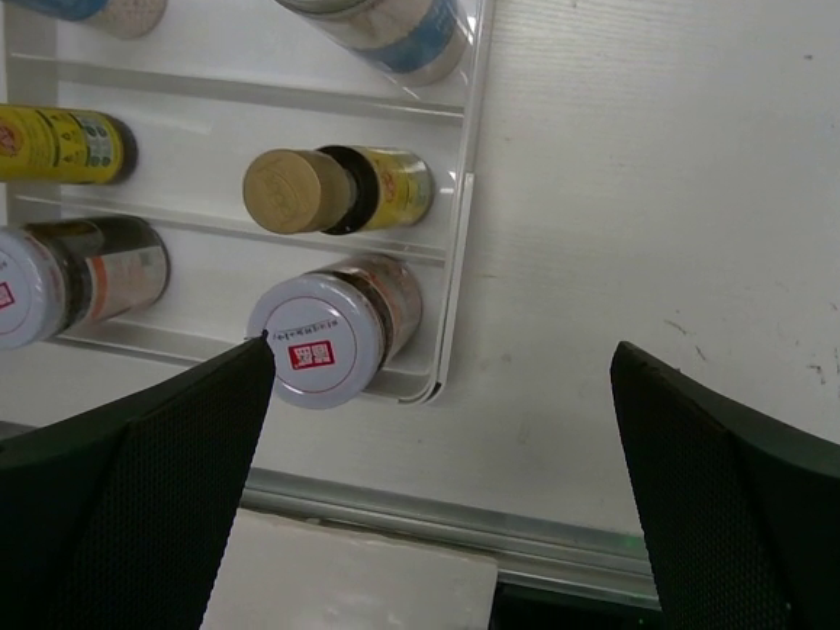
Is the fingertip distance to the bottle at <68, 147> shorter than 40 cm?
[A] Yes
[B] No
A
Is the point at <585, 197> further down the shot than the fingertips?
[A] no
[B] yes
A
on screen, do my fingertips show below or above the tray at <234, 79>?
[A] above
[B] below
B
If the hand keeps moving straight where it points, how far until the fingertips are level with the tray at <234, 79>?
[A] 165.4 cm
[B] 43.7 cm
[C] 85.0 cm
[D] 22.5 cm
D
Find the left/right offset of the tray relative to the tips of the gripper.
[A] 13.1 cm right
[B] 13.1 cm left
B
